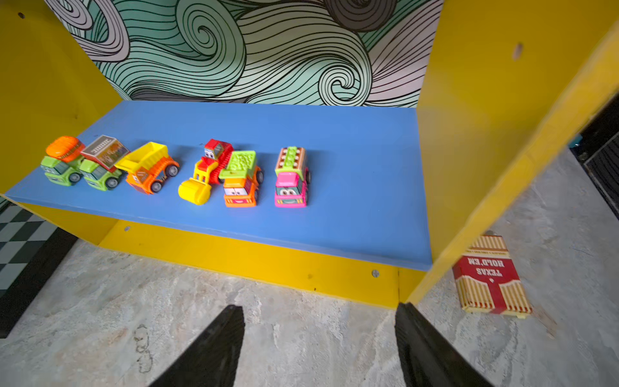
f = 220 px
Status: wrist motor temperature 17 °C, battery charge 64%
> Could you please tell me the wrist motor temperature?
17 °C
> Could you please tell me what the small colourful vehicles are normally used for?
They are toys, normally used for children's play.
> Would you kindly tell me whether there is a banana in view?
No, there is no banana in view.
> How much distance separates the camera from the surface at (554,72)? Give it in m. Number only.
0.070
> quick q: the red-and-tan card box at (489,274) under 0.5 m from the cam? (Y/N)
Y
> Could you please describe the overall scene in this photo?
A row of colourful toy vehicles stands on a blue surface with yellow panels around it, and a swirling wavy pattern is visible behind. Below is a grey, mottled surface with a red-and-tan packet lying on it at the right. Two dark gripper fingers reach in from the bottom edge.
